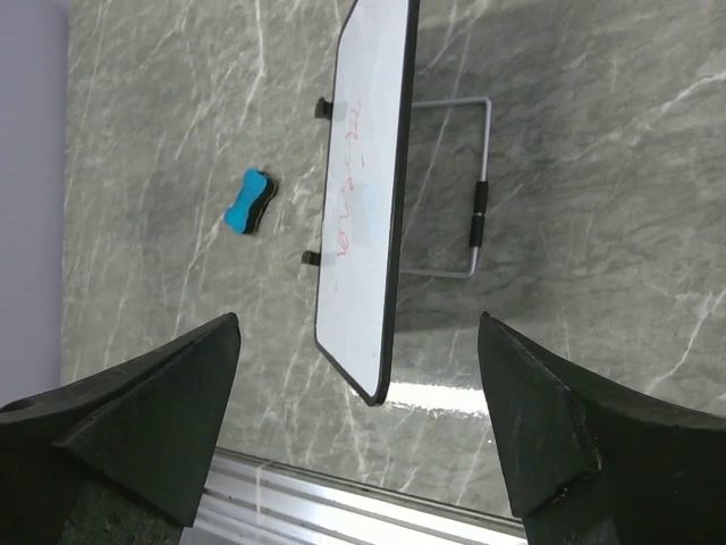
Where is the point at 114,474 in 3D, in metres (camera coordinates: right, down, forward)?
(-0.045, 0.036, 0.078)

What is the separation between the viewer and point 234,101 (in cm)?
54.1

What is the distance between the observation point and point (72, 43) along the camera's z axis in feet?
2.514

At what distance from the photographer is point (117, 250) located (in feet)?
2.178

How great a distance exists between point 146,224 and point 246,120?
0.740ft

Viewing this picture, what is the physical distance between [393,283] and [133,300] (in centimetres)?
53.6

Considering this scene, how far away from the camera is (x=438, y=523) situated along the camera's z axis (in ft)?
1.252

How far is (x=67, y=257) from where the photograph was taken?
0.744m

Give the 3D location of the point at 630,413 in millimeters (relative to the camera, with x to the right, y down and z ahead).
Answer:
(41, 23, 70)

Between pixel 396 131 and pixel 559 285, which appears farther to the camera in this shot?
pixel 559 285

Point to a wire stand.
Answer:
(481,216)

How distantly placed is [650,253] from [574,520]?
0.283 m

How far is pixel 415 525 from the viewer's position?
0.393 meters

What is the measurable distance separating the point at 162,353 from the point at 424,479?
0.343 m

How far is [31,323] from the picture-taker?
73.3 centimetres

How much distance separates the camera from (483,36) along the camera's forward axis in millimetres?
378

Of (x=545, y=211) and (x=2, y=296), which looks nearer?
(x=545, y=211)

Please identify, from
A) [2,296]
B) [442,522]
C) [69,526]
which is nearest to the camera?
[69,526]
